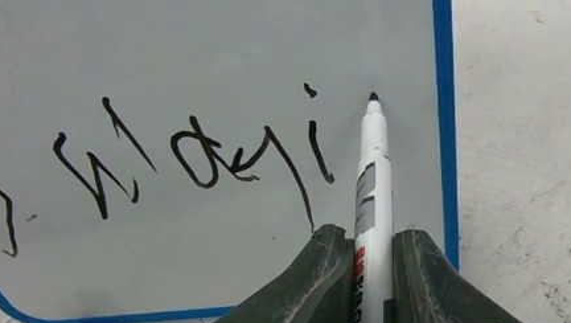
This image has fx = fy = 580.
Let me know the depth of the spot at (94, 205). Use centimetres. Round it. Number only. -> 24
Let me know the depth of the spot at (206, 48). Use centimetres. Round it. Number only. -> 19
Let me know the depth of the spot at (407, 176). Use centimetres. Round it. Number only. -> 21
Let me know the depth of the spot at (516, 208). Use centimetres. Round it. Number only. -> 29
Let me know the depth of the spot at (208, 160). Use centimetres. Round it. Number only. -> 22
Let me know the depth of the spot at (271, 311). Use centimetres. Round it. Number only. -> 9
